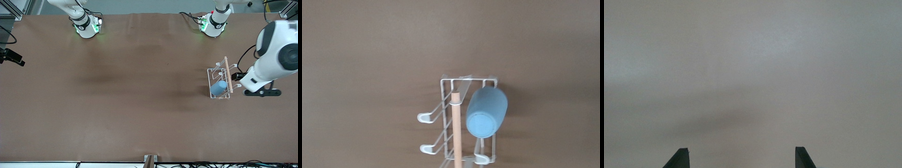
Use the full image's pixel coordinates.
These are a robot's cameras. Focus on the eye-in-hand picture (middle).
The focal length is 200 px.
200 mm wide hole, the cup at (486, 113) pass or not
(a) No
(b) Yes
(b)
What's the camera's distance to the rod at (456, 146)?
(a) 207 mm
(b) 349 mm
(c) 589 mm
(b)
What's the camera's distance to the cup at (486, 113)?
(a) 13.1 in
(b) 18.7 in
(a)
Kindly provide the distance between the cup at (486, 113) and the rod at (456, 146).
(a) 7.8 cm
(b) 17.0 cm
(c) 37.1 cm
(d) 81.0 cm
(a)
